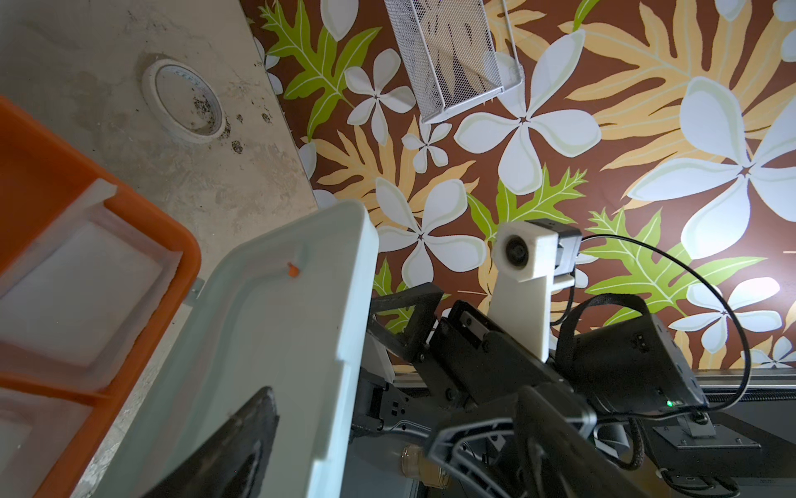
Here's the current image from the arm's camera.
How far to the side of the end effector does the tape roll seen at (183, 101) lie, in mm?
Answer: Maybe 279 millimeters to the left.
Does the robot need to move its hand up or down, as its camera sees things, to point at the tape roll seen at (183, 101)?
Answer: Should be up.
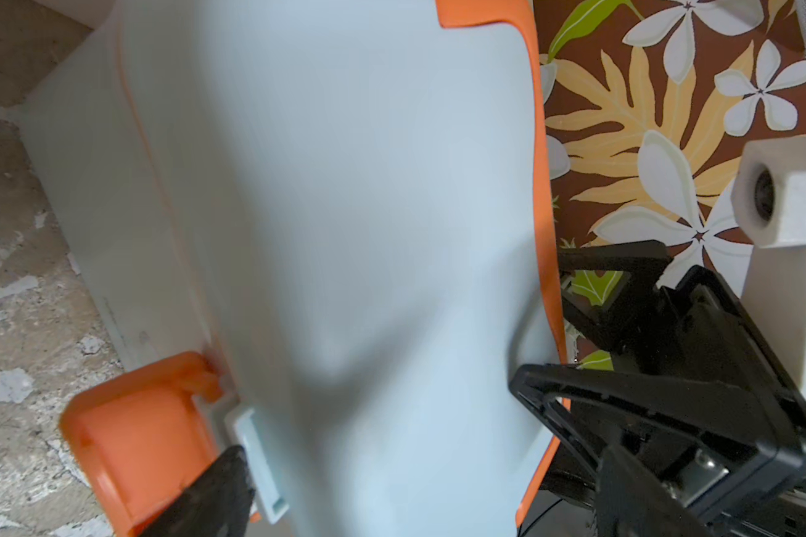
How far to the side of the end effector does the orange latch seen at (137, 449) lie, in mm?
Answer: Maybe 69 millimeters to the left.
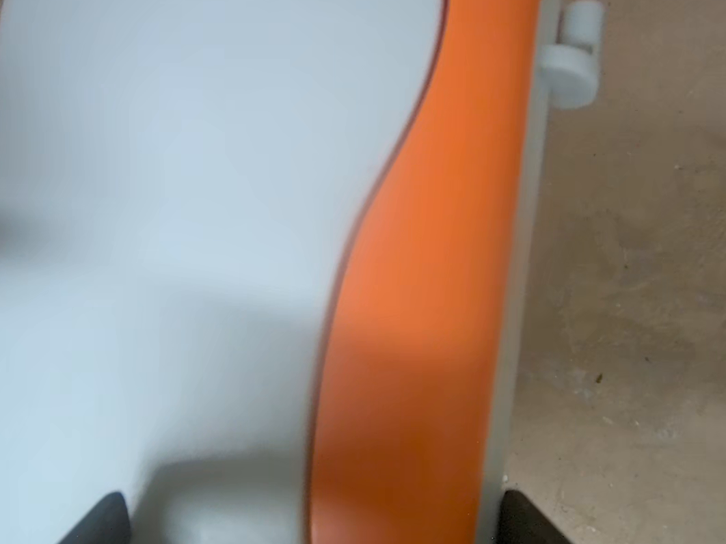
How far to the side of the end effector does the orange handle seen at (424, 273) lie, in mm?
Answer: Maybe 19 millimeters to the right.
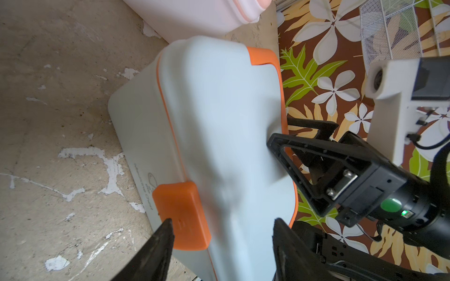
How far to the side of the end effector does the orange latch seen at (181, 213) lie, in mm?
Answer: Maybe 32 millimeters to the left.
